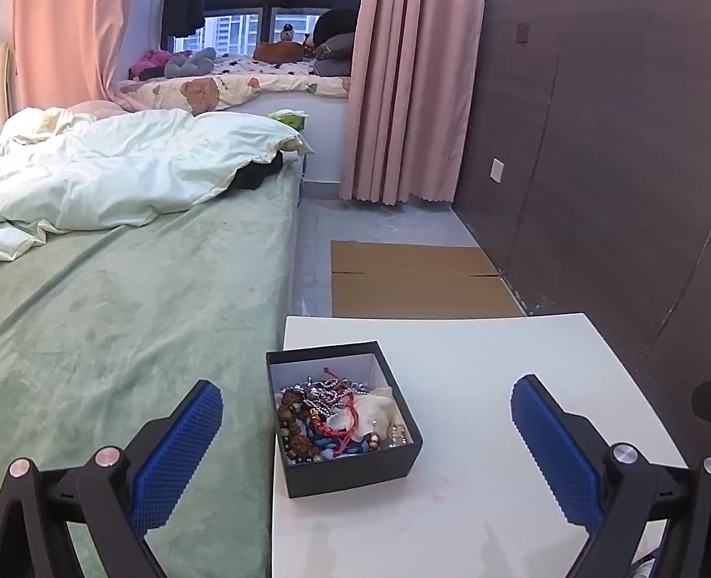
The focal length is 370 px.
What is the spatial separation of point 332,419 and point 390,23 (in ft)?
5.405

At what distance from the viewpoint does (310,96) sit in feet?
5.292

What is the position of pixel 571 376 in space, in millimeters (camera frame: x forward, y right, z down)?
(395, 272, 113)

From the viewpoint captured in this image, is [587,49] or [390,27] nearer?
[587,49]

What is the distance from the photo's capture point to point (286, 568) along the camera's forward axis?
0.212 m

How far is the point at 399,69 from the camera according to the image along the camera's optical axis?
1.442m

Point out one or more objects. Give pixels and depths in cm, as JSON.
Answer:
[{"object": "black box", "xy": [348, 468], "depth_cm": 25.0}, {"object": "white table", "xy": [486, 490], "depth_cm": 27.8}, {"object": "bed", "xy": [88, 318], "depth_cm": 39.9}]

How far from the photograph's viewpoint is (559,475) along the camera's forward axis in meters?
0.075

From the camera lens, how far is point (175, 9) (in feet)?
4.926

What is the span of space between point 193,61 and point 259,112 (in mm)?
730

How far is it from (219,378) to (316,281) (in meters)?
0.963

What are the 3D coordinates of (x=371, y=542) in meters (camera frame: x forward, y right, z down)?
(0.237, 0.011, 0.200)

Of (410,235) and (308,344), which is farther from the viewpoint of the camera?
(410,235)

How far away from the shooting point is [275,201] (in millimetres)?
779

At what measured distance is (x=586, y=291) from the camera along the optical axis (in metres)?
0.916

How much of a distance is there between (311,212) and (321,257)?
428mm

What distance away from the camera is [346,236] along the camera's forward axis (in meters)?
1.614

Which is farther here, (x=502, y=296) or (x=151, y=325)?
(x=502, y=296)
